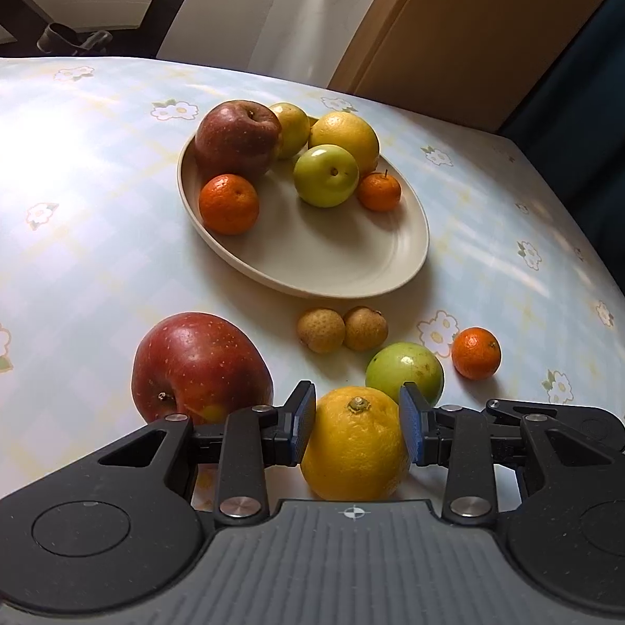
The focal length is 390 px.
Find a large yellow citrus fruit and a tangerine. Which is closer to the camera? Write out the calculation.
Large yellow citrus fruit: at (358, 447), depth ≈ 12.5 cm
Tangerine: at (476, 353), depth ≈ 25.8 cm
Compare the depths: 12.5 < 25.8
Closer to the camera: large yellow citrus fruit
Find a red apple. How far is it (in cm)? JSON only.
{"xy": [201, 364], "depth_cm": 13.8}
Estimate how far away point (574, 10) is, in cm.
41.9
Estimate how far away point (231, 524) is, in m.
0.06
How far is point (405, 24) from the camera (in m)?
0.41
